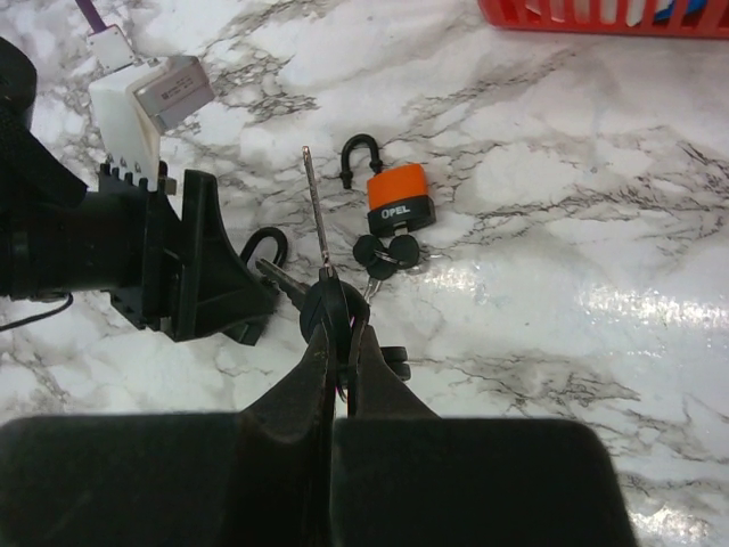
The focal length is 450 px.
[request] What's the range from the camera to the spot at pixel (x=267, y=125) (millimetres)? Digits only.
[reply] 382
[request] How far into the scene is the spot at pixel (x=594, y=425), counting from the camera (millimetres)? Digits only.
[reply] 267
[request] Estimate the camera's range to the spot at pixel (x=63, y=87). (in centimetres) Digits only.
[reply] 49.5
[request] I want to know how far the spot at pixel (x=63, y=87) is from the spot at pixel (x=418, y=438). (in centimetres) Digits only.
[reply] 61.8
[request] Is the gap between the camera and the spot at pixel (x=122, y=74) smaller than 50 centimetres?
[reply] Yep.
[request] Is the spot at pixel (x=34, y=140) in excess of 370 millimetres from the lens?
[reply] Nope.
